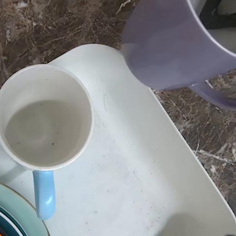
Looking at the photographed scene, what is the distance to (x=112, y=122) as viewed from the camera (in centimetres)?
35.8

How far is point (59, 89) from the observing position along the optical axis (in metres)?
0.26

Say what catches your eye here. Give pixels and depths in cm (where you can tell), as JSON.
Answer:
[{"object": "off-white plastic bin", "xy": [136, 209], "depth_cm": 34.4}, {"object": "mint-green plate", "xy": [42, 233], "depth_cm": 27.9}, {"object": "tilted lavender mug", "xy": [170, 44], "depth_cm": 21.6}, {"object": "blue mug", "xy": [44, 127]}]

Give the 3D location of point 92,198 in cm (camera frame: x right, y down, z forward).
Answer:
(-3.2, 8.4, 32.9)

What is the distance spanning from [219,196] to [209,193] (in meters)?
0.01

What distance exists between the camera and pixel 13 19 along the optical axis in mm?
345

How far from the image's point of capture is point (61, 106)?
0.904 feet

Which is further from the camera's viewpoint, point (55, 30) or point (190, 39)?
point (55, 30)

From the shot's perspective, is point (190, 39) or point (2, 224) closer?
point (190, 39)

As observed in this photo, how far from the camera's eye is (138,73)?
0.845 ft

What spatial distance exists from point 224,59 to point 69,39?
22.0 centimetres

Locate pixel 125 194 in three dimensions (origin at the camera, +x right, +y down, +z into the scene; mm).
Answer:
(5, 82, 344)

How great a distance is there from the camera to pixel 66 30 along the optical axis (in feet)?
1.21

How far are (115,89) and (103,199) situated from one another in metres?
0.12

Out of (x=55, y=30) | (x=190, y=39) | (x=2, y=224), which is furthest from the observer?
(x=55, y=30)

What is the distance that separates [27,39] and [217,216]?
28.8 centimetres

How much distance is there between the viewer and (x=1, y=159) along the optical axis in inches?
11.90

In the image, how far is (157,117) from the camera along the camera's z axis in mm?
318
